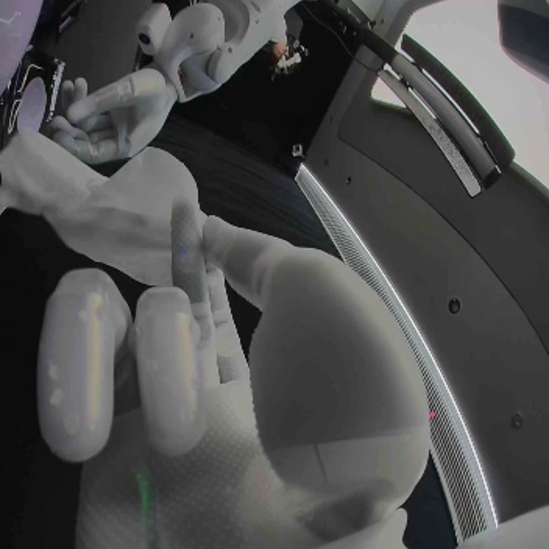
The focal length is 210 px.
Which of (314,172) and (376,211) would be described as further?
(314,172)

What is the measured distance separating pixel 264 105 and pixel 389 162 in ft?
5.245

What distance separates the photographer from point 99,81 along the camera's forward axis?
0.311 m

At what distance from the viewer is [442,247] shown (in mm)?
1096

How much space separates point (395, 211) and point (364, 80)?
1406 millimetres

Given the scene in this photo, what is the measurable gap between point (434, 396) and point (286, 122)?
2729mm

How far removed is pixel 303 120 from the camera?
249.3 centimetres

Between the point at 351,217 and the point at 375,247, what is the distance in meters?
0.380

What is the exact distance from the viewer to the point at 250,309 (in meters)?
0.804

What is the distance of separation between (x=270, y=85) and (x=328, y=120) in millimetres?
807

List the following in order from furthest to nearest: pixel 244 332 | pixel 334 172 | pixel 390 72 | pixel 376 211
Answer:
1. pixel 334 172
2. pixel 376 211
3. pixel 244 332
4. pixel 390 72

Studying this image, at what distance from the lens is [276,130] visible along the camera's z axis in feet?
8.204

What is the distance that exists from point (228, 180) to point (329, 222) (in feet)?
3.530

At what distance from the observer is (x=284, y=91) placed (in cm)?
224.2

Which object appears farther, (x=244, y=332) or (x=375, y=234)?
(x=375, y=234)

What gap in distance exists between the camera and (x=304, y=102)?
2.359 meters

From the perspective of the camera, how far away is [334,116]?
230.2 cm

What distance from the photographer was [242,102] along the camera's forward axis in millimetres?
2215

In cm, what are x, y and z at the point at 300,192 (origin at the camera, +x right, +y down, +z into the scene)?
(31.7, -79.5, 248.1)

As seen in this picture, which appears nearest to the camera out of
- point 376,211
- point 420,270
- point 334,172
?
point 420,270

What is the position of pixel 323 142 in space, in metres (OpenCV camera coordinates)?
(0.633, -1.329, 2.442)

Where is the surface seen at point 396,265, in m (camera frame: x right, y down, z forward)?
(0.887, -0.055, 1.389)
